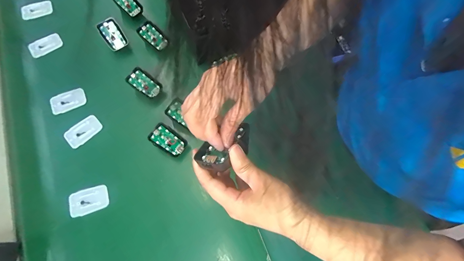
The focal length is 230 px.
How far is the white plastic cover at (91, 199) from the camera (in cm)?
42.7
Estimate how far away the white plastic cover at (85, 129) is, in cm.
47.0
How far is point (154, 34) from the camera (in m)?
0.515
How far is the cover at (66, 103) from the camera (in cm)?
48.9
